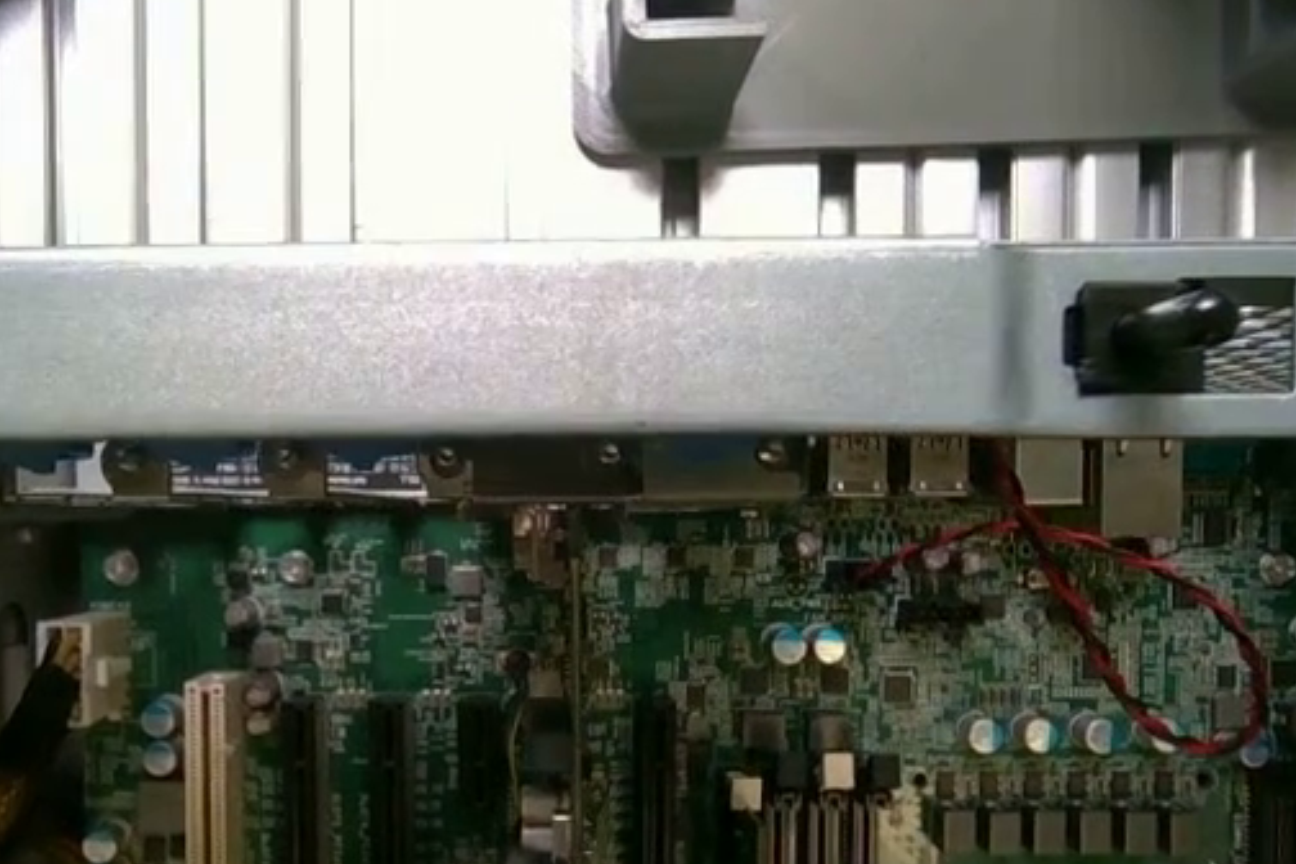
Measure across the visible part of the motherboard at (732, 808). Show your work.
Real size ≈ 27.5 cm
Endpoints: (88, 808), (1251, 808)
Apparent size = 1251 - 88 = 1163 px
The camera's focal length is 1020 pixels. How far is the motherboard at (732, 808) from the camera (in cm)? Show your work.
Distance from the camera = focal length · real size / apparent size = 1020 · 27.5 / 1163 = 24.1 cm
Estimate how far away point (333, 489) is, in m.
0.13
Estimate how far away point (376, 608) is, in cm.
24.0
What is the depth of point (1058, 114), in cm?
24.5
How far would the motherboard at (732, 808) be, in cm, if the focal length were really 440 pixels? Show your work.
Distance from the camera = focal length · real size / apparent size = 440 · 27.5 / 1163 = 10.4 cm
